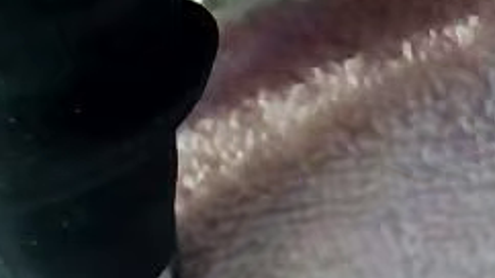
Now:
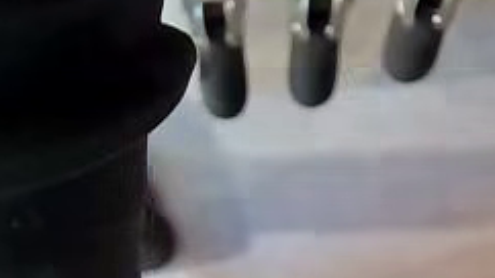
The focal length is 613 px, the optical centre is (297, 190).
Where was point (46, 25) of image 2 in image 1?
on the gripper
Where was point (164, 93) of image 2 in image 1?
on the gripper
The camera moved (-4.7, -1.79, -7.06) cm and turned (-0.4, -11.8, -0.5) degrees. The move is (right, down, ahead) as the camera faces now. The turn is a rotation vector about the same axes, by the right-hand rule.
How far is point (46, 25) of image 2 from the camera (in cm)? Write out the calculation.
Same point in image 1: it moves with the camera, so can't triangulate
Estimated depth ~ 5.3 cm
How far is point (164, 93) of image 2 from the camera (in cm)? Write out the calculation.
Same point in image 1: it moves with the camera, so can't triangulate
Estimated depth ~ 6.9 cm
